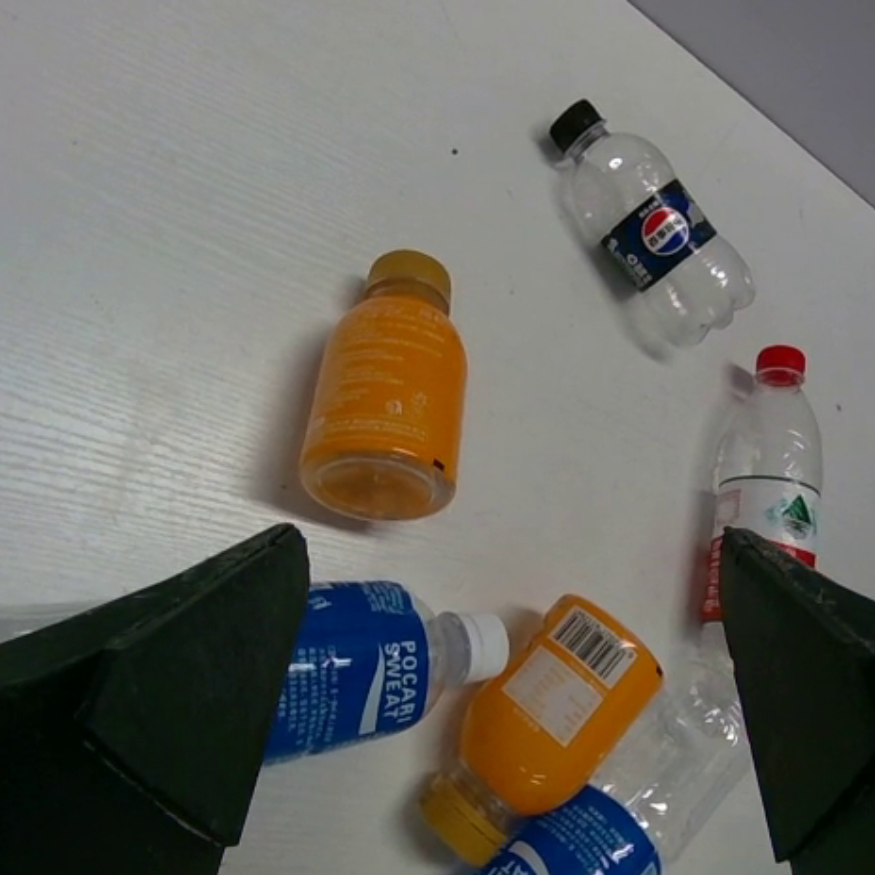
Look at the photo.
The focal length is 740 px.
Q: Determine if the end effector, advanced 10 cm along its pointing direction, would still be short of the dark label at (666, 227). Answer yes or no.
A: yes
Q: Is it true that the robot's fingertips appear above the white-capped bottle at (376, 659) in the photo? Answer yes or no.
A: yes
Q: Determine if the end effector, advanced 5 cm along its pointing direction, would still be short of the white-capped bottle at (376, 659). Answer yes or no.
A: no
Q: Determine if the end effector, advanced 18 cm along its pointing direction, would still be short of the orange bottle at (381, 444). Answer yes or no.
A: no
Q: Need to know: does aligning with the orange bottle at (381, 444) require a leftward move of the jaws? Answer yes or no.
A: yes
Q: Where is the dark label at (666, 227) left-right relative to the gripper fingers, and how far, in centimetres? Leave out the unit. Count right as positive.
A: +7.7
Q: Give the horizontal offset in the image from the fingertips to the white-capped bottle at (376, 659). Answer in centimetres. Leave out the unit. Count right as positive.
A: -5.3
